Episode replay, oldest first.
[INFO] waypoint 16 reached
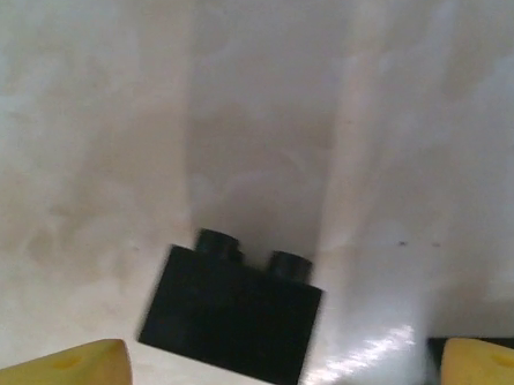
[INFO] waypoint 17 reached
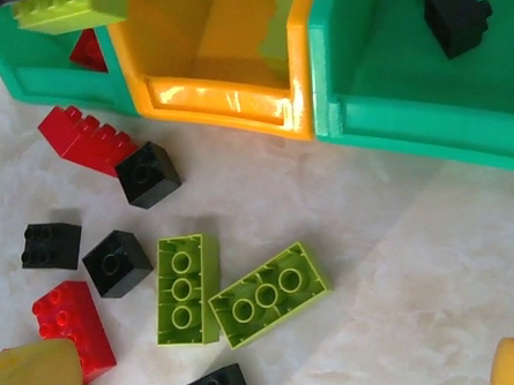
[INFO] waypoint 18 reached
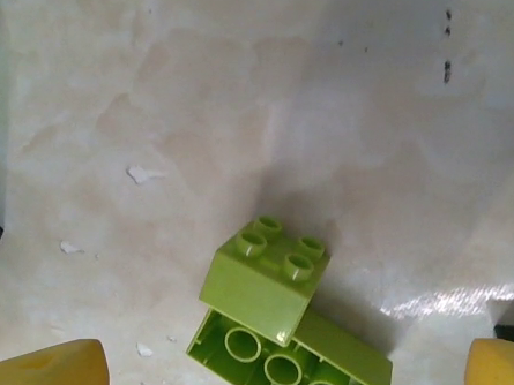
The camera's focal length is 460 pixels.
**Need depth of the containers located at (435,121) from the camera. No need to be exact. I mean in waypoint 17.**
The depth of the containers located at (435,121) is 21cm.

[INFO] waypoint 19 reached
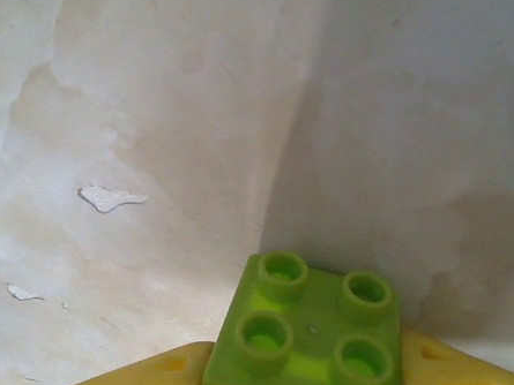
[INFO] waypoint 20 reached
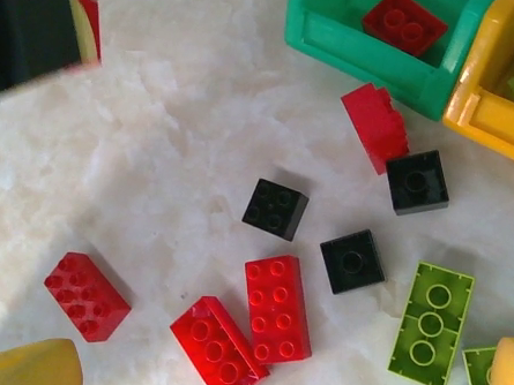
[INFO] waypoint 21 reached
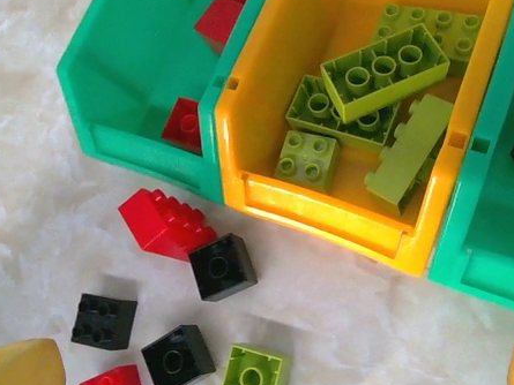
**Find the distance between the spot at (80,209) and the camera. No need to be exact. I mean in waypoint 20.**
The depth of the spot at (80,209) is 38cm.

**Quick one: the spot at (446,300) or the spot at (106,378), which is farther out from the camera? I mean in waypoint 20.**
When the spot at (106,378) and the spot at (446,300) are compared by camera distance, the farther is the spot at (106,378).

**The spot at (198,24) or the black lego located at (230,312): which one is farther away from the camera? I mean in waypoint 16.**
Comparing the black lego located at (230,312) and the spot at (198,24), the more distant object is the spot at (198,24).

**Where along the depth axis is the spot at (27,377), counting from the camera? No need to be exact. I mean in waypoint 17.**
The estimated depth of the spot at (27,377) from the camera is 8cm.

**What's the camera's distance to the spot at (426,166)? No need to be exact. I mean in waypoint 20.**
Relative to the camera, the spot at (426,166) sits at a depth of 26cm.

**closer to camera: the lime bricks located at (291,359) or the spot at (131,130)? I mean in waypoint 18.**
Looking at the lime bricks located at (291,359) and the spot at (131,130), the camera sits closer to the lime bricks located at (291,359).

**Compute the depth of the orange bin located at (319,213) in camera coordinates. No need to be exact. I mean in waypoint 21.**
Along the camera's viewing axis, the orange bin located at (319,213) is 24cm out.

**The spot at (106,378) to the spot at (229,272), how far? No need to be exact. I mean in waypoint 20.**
The Euclidean distance from the spot at (106,378) to the spot at (229,272) measures 12cm.

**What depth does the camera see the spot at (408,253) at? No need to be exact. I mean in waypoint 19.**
The spot at (408,253) lies at roughly 9cm from the camera.

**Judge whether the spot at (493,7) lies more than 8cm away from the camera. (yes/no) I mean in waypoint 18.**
yes

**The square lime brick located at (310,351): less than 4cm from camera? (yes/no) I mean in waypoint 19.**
no

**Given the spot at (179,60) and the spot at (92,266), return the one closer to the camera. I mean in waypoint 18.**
Comparing how far the spot at (179,60) and the spot at (92,266) are from the camera, the nearer is the spot at (179,60).

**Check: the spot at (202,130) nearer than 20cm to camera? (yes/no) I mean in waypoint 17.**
no

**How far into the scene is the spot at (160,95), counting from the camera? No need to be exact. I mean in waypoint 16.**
The estimated depth of the spot at (160,95) from the camera is 11cm.

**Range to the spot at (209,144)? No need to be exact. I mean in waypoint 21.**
The spot at (209,144) appears at a camera distance of 25cm.

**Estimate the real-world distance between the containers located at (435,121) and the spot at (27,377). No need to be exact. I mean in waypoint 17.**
The straight-line distance between the containers located at (435,121) and the spot at (27,377) is 20cm.

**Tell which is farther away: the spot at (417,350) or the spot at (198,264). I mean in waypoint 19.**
Comparing the spot at (198,264) and the spot at (417,350), the more distant object is the spot at (198,264).

